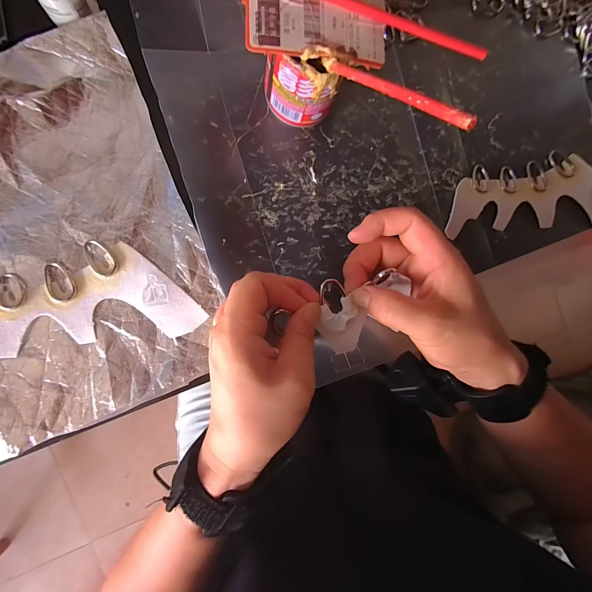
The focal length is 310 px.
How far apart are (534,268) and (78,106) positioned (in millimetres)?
1504

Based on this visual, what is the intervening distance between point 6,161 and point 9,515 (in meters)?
1.080

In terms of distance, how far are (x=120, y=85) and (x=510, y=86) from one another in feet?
1.226

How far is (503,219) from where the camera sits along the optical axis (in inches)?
12.44

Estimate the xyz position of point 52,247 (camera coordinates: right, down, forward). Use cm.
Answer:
(-19.8, -4.0, 25.1)

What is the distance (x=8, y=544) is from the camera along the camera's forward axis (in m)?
0.867

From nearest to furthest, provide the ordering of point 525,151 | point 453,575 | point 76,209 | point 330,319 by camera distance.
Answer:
point 330,319 → point 76,209 → point 453,575 → point 525,151

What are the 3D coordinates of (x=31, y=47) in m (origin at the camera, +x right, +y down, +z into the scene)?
(-0.209, -0.197, 0.244)

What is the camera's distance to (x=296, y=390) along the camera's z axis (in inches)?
6.53

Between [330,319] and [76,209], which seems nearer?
[330,319]

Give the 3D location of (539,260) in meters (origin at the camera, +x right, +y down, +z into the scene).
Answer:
(0.955, -0.140, 1.211)

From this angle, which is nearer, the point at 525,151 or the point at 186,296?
the point at 186,296

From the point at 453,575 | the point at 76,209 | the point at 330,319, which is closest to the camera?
the point at 330,319

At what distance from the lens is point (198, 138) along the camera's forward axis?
0.859ft

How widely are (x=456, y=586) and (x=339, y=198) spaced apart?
1.234ft

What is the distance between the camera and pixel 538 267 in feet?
4.028

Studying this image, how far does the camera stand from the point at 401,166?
0.975 ft

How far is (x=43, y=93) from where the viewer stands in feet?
0.808

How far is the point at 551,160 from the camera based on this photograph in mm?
327

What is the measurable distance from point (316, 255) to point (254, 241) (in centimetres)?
5.8

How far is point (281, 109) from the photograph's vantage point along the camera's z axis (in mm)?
267

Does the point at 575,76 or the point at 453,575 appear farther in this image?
the point at 575,76

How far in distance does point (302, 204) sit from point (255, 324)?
0.155 m
